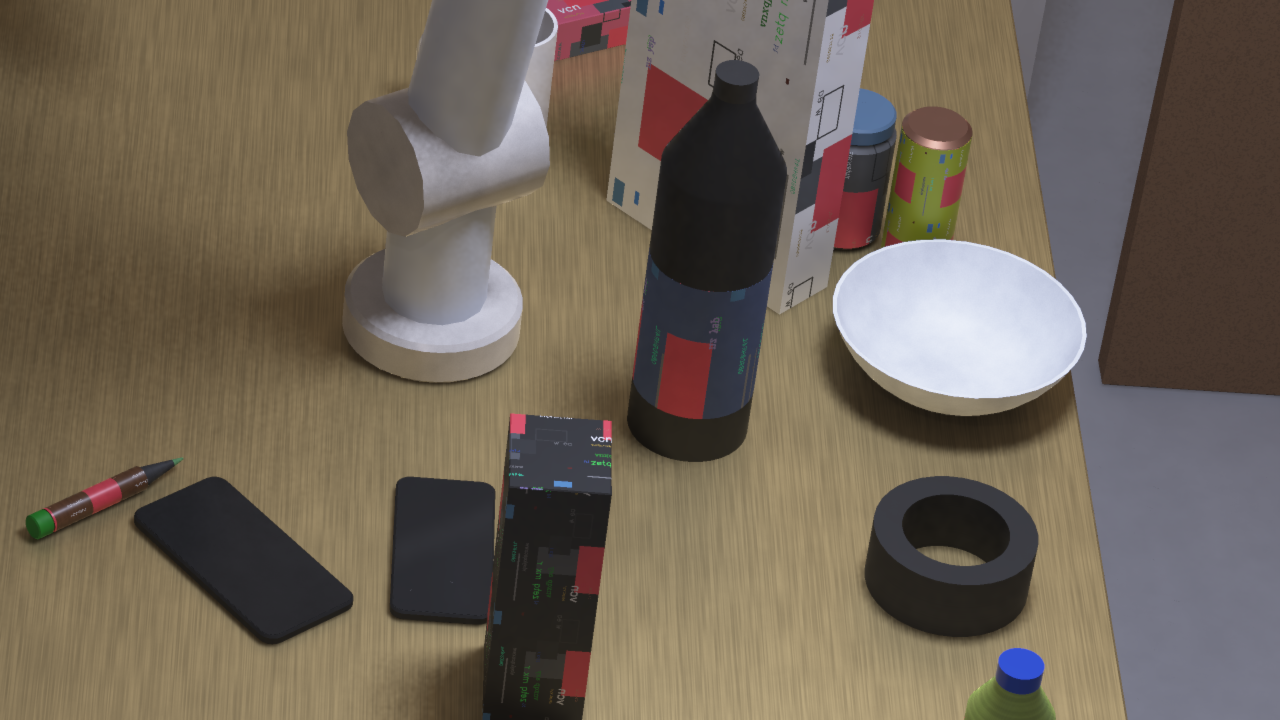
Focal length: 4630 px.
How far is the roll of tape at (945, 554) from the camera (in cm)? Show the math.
True span: about 11.5 cm
Opposite edges: (870, 540), (1032, 572)
Apparent span = sqrt((1032 - 870)^2 + (572 - 540)^2) = 165 px
Depth = focal length * true span / apparent span = 4630 * 11.5 / 165 = 322.7 cm
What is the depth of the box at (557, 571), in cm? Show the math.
True span: about 7.0 cm
Opposite edges: (493, 564), (600, 576)
Apparent span = sqrt((600 - 493)^2 + (576 - 564)^2) = 108 px
Depth = focal length * true span / apparent span = 4630 * 7.0 / 108 = 300.1 cm
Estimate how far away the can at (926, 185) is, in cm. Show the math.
True span: about 10.2 cm
Opposite edges: (917, 240), (940, 107)
Apparent span = sqrt((940 - 917)^2 + (240 - 107)^2) = 135 px
Depth = focal length * true span / apparent span = 4630 * 10.2 / 135 = 349.8 cm
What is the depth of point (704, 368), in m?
3.27
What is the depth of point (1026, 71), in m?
4.90
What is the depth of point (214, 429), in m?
3.29
